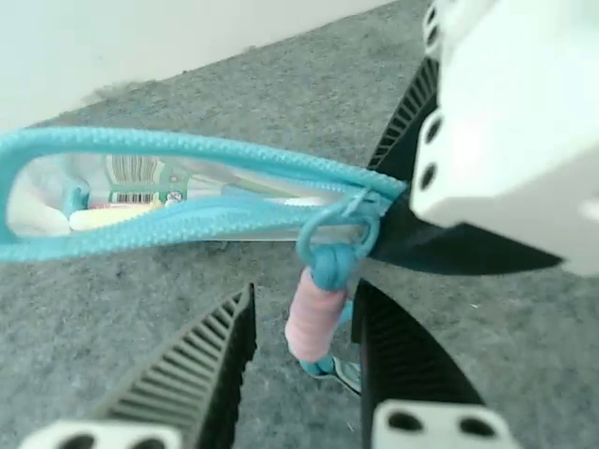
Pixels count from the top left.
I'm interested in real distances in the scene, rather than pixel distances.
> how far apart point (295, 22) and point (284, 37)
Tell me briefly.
Best guess: 0.7 inches.
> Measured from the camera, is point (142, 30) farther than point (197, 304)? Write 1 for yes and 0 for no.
1
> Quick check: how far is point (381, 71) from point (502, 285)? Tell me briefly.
Looks like 7.8 inches.
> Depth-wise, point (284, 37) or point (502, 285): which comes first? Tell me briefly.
Point (502, 285) is closer to the camera.
